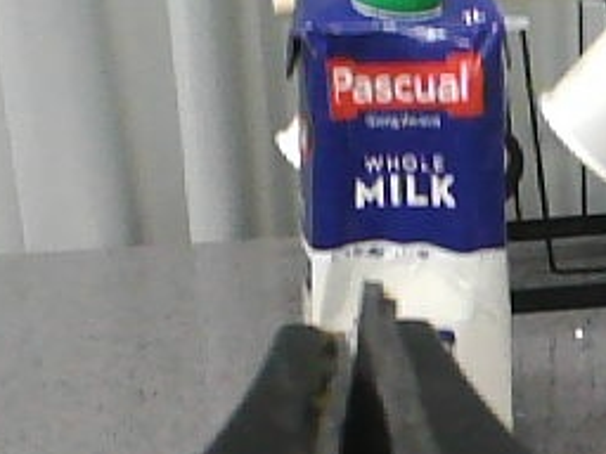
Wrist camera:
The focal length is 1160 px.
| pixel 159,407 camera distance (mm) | 575 |
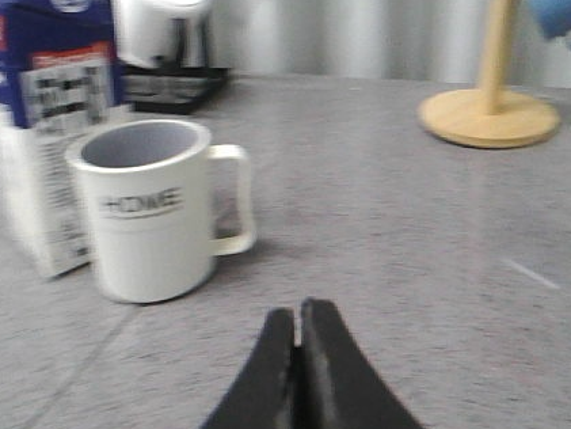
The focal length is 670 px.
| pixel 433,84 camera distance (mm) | 771 |
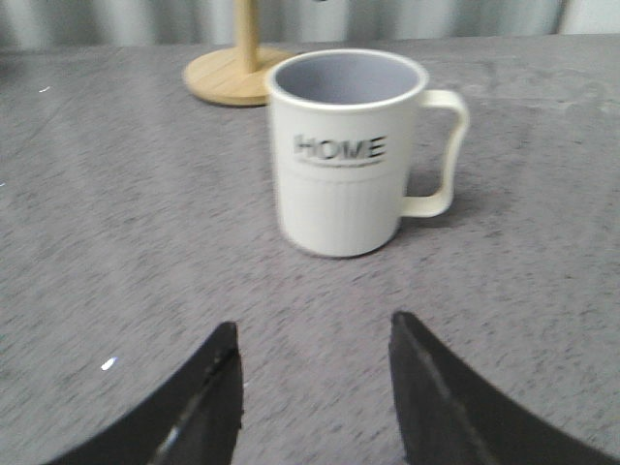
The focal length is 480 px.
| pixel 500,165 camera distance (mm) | 370 |
